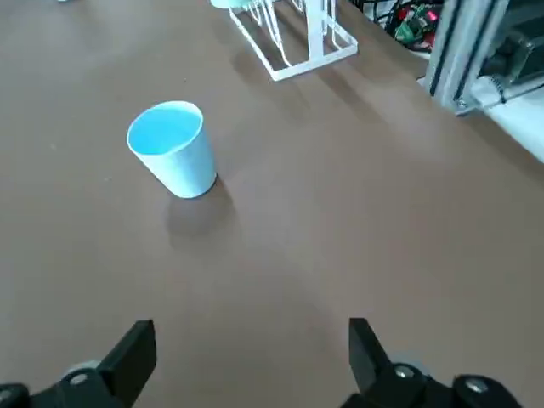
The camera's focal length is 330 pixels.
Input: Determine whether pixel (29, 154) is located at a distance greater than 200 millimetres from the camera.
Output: yes
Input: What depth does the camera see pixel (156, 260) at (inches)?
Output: 13.1 inches
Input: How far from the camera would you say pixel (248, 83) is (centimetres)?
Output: 47.3 centimetres
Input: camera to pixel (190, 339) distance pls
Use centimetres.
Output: 28.4 centimetres
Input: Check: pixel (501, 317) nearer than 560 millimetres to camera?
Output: yes
